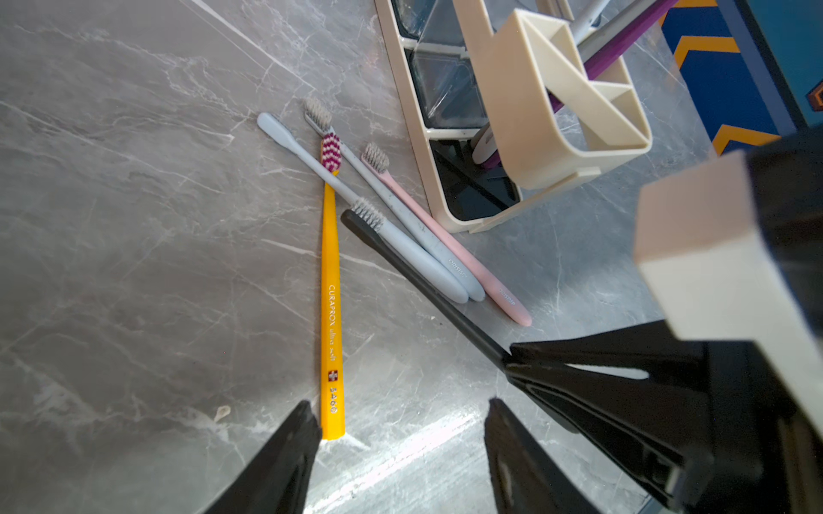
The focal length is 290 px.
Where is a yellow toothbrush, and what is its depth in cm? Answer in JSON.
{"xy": [332, 413], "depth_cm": 16.6}
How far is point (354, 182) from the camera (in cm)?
21.0
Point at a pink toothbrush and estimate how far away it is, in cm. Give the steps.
Position in the image: (375, 159)
Edge pixels: (365, 149), (531, 324)
Apparent size = sqrt((531 - 365)^2 + (324 - 149)^2) = 241 px
Physical size: about 18.2 cm
Distance = focal length * physical size / apparent size = 290 * 18.2 / 241 = 21.9 cm
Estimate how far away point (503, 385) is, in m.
0.222
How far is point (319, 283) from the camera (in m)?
0.186
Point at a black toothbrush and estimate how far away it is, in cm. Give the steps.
Position in the image: (487, 345)
Edge pixels: (344, 212), (506, 363)
Apparent size = sqrt((506 - 344)^2 + (363 - 212)^2) = 221 px
Physical size: about 12.9 cm
Distance = focal length * physical size / apparent size = 290 * 12.9 / 221 = 16.9 cm
